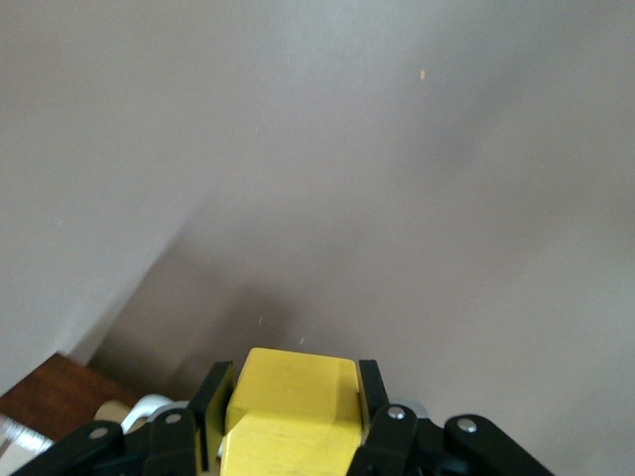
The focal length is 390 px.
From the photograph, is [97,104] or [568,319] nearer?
[97,104]

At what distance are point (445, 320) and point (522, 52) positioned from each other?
29.3 cm

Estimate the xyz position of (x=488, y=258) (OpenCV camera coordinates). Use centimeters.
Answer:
(18.9, 2.1, 42.8)

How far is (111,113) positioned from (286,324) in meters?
0.29

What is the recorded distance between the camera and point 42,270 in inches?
16.37

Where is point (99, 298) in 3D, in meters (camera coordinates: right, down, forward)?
(-0.247, 0.067, 0.427)

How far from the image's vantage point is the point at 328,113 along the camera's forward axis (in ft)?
1.26

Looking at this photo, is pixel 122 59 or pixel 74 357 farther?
pixel 74 357

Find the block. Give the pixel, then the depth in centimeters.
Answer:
(290,409), 13.9 centimeters

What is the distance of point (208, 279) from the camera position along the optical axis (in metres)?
0.42

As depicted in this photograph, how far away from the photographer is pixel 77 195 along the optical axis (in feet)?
1.30

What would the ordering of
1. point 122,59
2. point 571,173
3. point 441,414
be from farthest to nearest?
point 441,414
point 571,173
point 122,59

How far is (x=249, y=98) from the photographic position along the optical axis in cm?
37.7

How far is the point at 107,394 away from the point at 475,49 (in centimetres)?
46.0

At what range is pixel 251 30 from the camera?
0.36 m

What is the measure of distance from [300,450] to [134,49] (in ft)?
1.25

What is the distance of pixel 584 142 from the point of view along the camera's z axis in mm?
398

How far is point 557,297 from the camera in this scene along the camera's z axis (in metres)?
0.44
